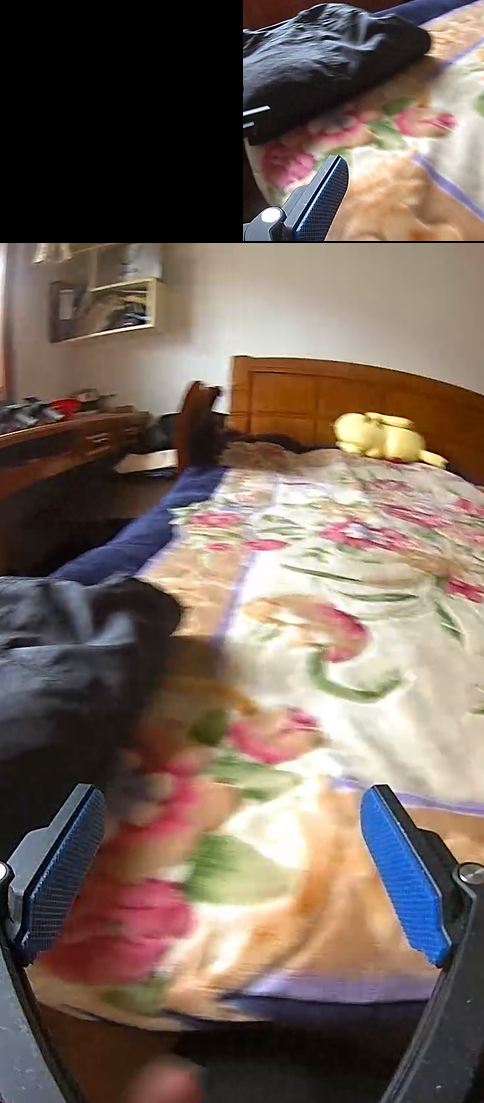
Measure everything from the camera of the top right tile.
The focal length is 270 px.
Q1. Work out how far pixel <440, 162> is from the camera's viewpoint. A rough figure will do. Say it as you would aloud.
A1. Twenty-nine centimetres.

Q2. Compute the depth of the garment seen at <323, 56> in camera coordinates. A rough figure will do. Say it as you would aloud.
A2. Forty-one centimetres.

Q3. For this photo, is pixel <287, 124> or pixel <368, 187> closer to the camera?
A3. Pixel <368, 187>.

Q4. Which is at less depth: pixel <461, 53> or pixel <410, 9>?
A4. Pixel <461, 53>.

Q5. Estimate depth: pixel <275, 1>. A rough figure will do. Say it as you would aloud.
A5. Ninety centimetres.

Q6. What's the depth to pixel <356, 33>? A rough figure will do. Say it as you would aloud.
A6. Forty-three centimetres.

Q7. Report the point-to-point distance between pixel <461, 53> and the garment seen at <323, 56>. A rough figure will do. Say it as you would aloud.
A7. Twenty-four centimetres.

Q8. Pixel <275, 1> from pixel <356, 33>, distance? A rough figure will do. Say it as you would aloud.
A8. Sixty-four centimetres.

